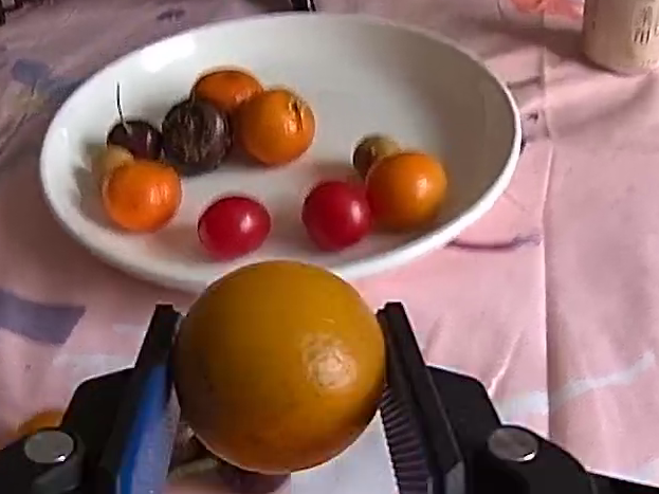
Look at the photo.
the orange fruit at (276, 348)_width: 0.034 m.
